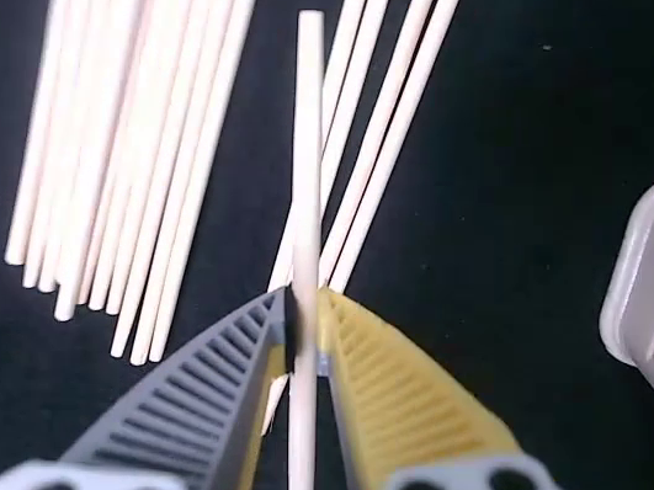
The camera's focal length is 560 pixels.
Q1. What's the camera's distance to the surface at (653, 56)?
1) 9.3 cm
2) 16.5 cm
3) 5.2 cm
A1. 2

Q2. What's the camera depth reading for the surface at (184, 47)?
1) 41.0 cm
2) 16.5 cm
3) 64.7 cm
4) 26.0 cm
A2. 2

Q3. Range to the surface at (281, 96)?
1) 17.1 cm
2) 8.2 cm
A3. 1

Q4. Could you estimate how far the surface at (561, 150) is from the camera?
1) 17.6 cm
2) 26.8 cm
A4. 1

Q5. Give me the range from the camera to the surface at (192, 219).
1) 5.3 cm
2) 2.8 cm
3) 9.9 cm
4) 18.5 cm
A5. 4

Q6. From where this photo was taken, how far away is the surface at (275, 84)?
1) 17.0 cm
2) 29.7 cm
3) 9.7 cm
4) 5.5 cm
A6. 1

